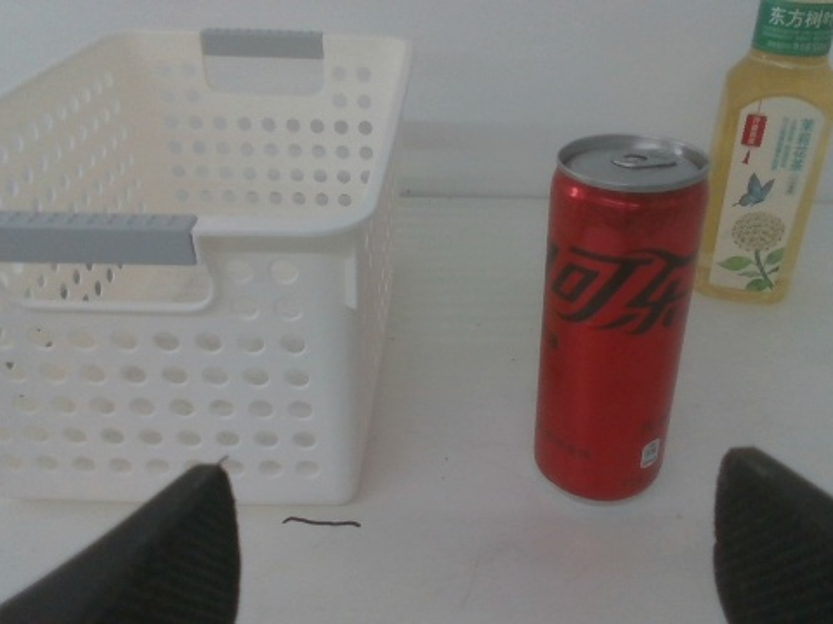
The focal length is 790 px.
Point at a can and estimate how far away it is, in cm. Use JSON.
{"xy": [616, 321], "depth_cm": 28.6}
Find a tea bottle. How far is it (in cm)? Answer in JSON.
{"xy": [778, 165], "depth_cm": 43.1}
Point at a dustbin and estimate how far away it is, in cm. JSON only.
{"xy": [124, 373], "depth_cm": 28.4}
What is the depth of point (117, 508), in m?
0.332
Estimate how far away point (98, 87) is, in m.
0.431
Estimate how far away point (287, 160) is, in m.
0.499
